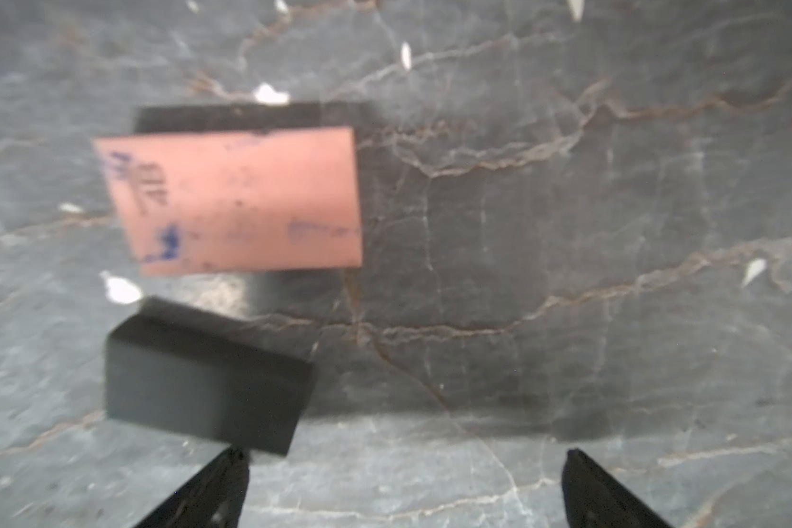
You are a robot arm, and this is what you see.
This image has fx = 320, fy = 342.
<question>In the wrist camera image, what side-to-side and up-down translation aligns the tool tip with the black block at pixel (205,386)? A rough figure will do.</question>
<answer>5 cm left, then 3 cm up.</answer>
